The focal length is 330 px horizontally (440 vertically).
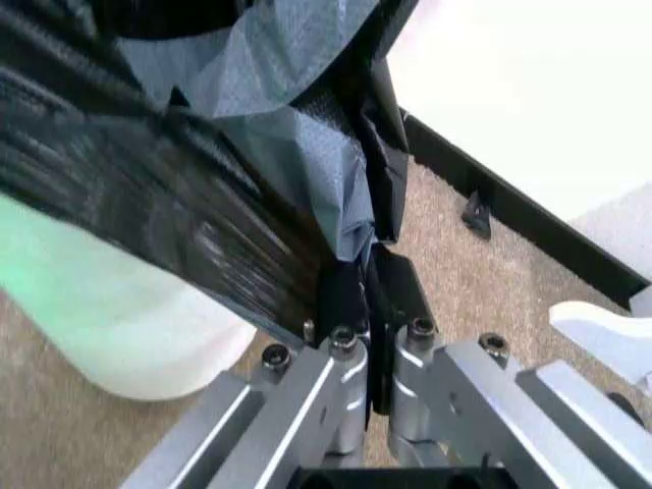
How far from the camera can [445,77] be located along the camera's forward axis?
1.548 ft

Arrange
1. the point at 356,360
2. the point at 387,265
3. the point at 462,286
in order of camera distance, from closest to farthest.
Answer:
the point at 356,360, the point at 387,265, the point at 462,286

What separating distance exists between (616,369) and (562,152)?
25.3 centimetres

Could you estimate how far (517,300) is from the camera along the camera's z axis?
1.618 ft

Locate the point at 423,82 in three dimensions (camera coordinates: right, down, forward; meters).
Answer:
(0.148, -0.185, 0.488)

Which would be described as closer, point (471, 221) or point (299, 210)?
point (299, 210)

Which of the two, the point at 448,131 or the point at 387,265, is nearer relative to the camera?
the point at 387,265

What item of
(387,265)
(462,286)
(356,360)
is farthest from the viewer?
(462,286)

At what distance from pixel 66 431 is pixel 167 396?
77 mm

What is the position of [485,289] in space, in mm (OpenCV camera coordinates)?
(237, 46, 483)

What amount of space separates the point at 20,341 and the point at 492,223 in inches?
24.40

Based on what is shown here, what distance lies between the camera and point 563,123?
44.3 cm

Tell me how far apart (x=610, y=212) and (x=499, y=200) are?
14.7cm

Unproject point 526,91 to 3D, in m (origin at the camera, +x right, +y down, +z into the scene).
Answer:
(0.272, -0.158, 0.441)

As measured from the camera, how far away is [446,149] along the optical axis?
53.7 centimetres

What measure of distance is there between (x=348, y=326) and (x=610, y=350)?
0.57 metres

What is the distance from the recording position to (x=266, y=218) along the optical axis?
119mm

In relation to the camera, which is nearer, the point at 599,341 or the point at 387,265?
the point at 387,265

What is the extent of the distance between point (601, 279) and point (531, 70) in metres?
0.32

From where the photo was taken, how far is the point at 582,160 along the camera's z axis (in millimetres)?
457

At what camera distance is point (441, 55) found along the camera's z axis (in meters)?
0.46

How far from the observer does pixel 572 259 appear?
0.55m

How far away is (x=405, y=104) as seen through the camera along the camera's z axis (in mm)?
525
